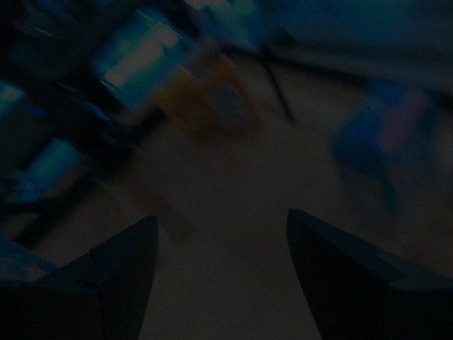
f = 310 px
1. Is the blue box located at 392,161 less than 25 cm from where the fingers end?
yes
